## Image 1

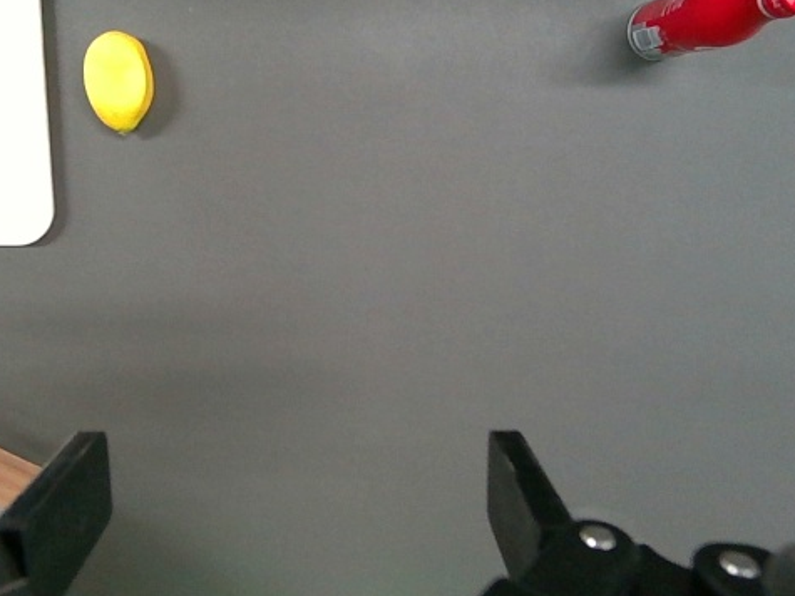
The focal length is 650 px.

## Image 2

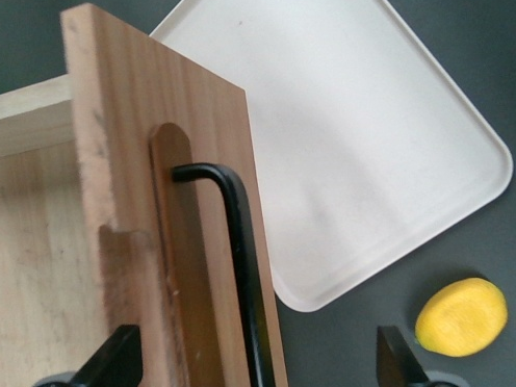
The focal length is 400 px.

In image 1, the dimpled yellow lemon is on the left.
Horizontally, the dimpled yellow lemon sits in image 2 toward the right.
